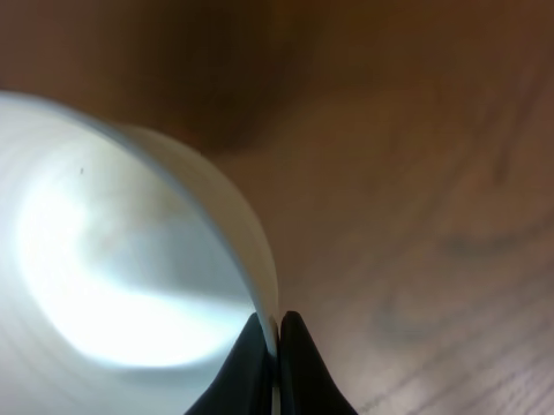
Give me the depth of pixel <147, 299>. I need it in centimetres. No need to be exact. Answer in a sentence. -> The range from the camera to pixel <147, 299> is 15 centimetres.
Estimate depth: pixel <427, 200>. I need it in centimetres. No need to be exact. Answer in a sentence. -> Relative to the camera, pixel <427, 200> sits at a depth of 26 centimetres.
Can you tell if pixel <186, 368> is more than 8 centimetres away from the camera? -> Yes
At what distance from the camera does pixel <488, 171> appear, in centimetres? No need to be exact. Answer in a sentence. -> Relative to the camera, pixel <488, 171> sits at a depth of 25 centimetres.
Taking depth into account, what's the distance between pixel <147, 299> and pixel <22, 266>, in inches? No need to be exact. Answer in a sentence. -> Pixel <22, 266> lies at a distance from pixel <147, 299> of about 2 inches.
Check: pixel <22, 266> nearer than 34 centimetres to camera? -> Yes
